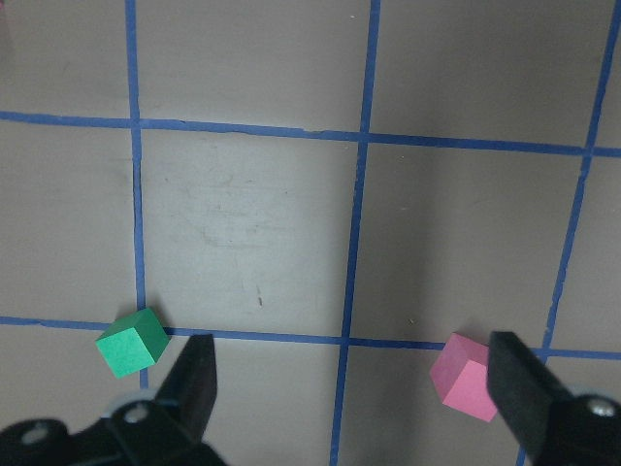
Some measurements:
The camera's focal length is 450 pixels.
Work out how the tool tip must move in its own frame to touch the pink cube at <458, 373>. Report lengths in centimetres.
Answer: The gripper should go 13.1 centimetres right, 17.6 centimetres down and 29.7 centimetres forward.
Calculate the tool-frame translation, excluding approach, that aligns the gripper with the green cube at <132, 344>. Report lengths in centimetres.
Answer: Go 21.8 centimetres left and 14.7 centimetres down.
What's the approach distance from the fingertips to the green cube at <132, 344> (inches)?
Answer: Around 11.7 inches to go.
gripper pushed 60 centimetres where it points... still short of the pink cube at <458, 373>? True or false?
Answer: False.
